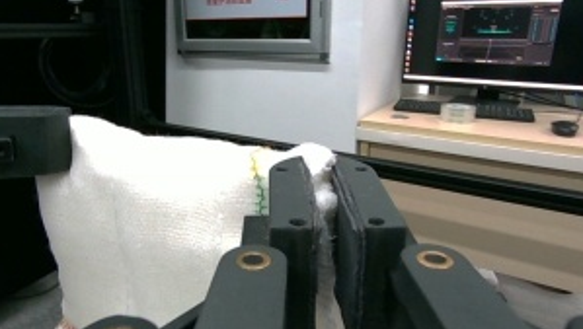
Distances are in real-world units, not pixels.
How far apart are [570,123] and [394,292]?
1.335 m

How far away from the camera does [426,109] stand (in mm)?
1442

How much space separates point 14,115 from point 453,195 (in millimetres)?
1290

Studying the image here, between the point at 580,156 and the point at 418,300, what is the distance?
1.207m

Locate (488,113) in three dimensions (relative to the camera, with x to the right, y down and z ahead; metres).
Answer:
(0.628, -0.162, 1.367)

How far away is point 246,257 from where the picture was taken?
7.2 cm

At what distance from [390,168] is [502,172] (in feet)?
1.229

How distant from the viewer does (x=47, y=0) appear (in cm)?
126.7

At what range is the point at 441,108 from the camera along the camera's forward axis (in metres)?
1.339

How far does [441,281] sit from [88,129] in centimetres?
15.5

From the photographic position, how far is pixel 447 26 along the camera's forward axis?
1524 millimetres

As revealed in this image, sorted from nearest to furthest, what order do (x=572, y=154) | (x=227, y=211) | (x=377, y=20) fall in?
(x=227, y=211)
(x=572, y=154)
(x=377, y=20)

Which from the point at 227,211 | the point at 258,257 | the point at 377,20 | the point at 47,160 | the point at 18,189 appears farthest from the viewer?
the point at 18,189

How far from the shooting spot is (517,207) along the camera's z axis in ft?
3.945

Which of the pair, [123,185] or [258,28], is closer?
[123,185]

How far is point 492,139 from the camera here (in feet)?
3.824

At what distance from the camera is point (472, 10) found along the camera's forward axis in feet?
4.827

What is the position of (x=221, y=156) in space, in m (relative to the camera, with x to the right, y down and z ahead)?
(-0.026, -0.003, 0.153)

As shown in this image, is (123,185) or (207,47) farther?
(207,47)

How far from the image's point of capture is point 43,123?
0.506 ft

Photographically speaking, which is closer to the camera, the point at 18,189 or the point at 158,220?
the point at 158,220

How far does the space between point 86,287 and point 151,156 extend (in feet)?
0.221

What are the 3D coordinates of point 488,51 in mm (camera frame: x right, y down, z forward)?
(679, -390, 1476)
